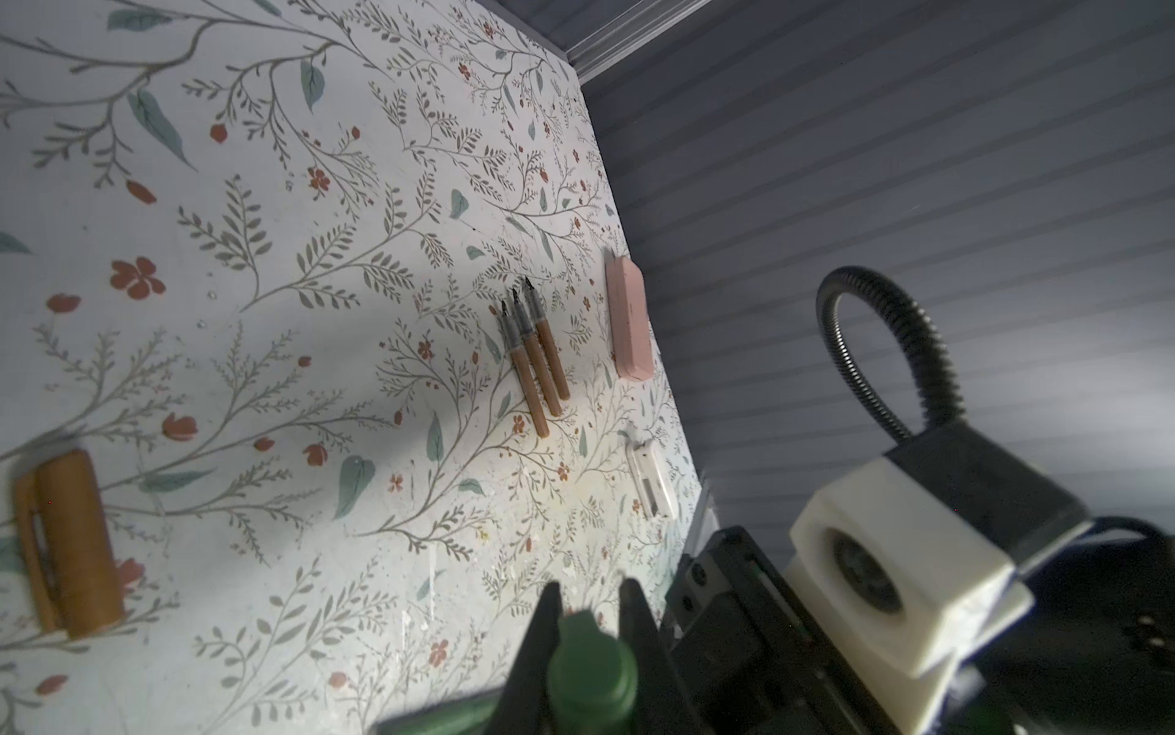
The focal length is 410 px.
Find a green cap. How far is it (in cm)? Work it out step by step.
Pixel: (593, 662)
Edge pixels: (548, 673), (637, 673)
Span in pixels = 637 - 548 = 89 px
Actual span ~ 1.4 cm
Distance from the camera = focal length * actual span / span in pixels = 410 * 1.4 / 89 = 6.4 cm
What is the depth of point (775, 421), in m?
0.731
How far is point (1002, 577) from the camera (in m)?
0.068
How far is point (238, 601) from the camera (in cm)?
17.7
